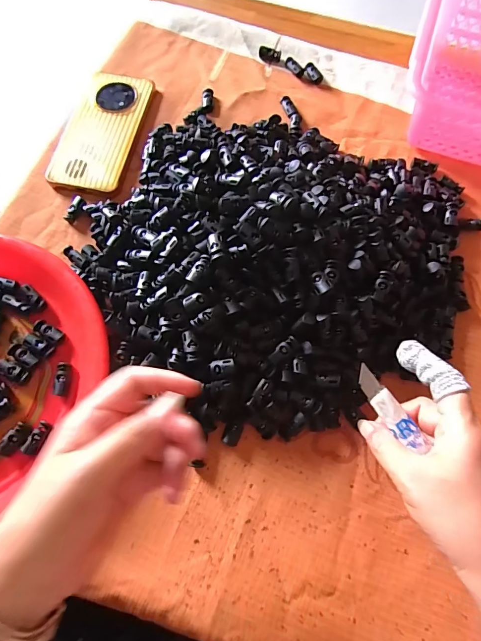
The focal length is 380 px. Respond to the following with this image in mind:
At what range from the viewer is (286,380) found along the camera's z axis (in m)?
0.31

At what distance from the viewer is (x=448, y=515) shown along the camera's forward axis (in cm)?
22.4

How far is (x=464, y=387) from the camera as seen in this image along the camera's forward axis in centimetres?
25.6

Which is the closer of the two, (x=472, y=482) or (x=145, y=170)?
(x=472, y=482)

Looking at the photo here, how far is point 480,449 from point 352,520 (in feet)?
0.39

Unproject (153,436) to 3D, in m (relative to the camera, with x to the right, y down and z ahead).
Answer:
(-0.048, 0.065, 0.211)

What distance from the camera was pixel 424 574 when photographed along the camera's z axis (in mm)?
288

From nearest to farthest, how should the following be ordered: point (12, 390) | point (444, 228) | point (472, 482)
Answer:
point (472, 482) → point (12, 390) → point (444, 228)

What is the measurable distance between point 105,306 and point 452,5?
1.678 feet

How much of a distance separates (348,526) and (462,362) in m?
0.17

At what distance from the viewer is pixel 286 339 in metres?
0.31

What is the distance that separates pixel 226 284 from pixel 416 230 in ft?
0.62

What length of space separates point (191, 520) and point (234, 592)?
0.06 meters

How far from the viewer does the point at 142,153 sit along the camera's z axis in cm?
40.5

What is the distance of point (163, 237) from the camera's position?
0.32 metres

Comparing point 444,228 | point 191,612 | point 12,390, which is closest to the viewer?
point 191,612

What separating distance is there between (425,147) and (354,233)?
0.18m

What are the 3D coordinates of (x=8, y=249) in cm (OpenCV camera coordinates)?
(-20.8, -6.4, 33.9)

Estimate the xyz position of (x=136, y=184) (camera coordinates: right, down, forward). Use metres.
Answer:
(-0.109, -0.143, 0.394)

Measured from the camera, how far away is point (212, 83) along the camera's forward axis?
1.469 feet

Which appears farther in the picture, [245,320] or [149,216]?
[149,216]

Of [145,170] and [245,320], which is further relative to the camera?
[145,170]

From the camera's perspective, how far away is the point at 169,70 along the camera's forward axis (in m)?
0.46
